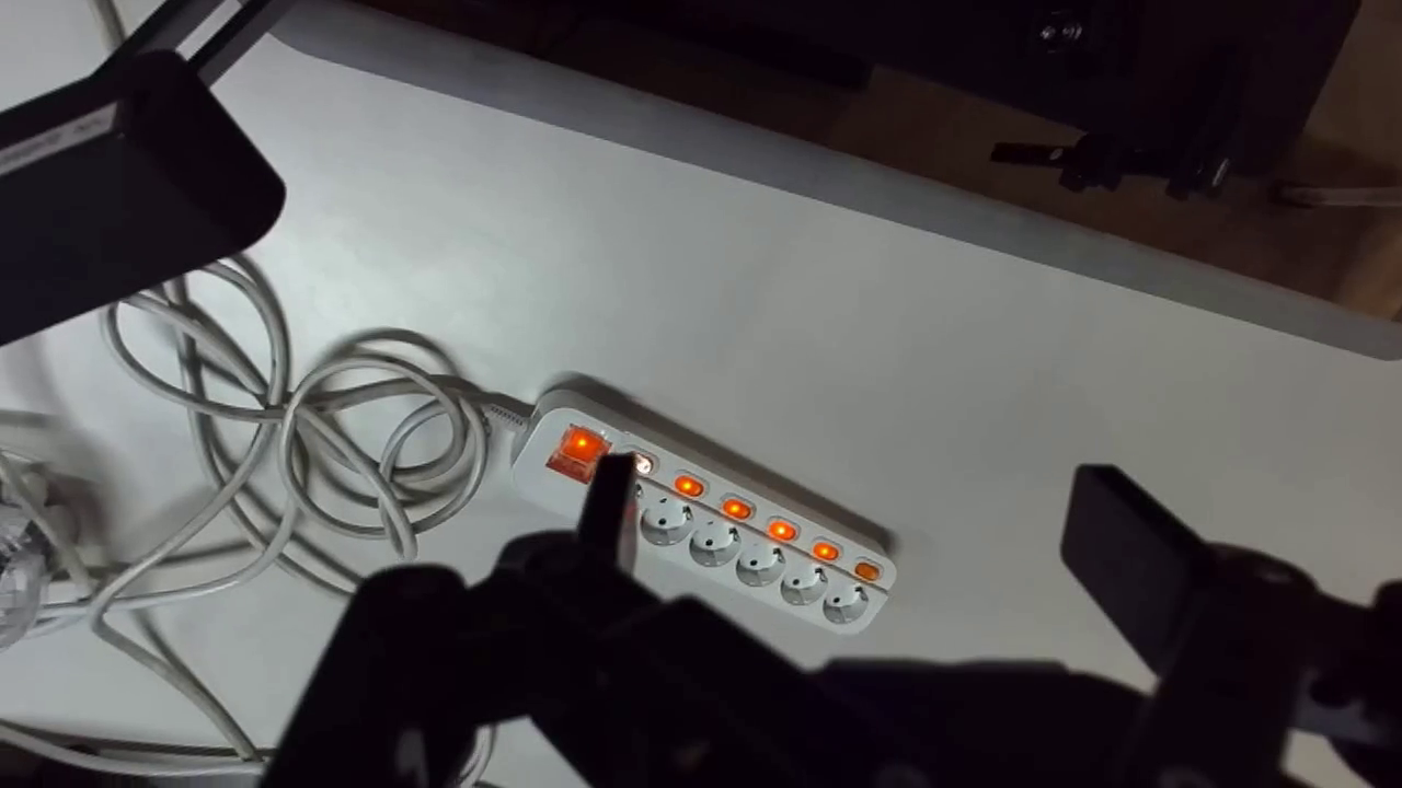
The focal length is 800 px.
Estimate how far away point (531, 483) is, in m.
0.539
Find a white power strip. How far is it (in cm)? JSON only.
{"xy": [727, 529], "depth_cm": 59.8}
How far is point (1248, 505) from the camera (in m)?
0.738
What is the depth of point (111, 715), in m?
0.580
